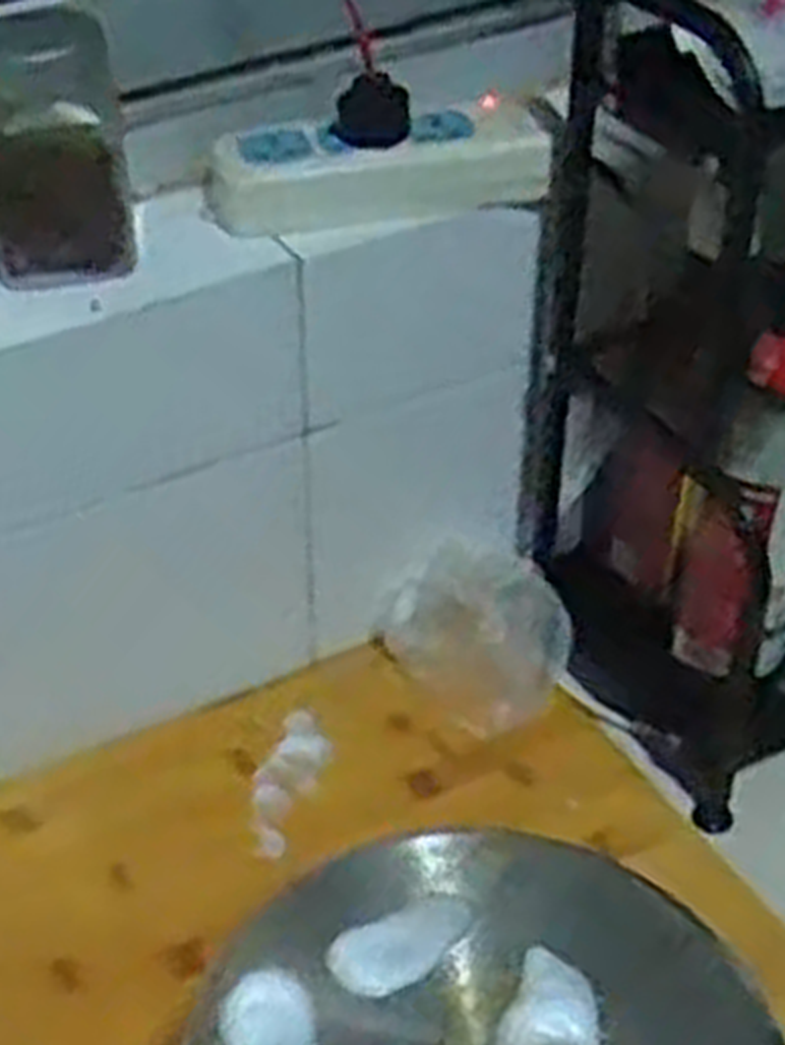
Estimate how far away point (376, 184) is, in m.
0.775
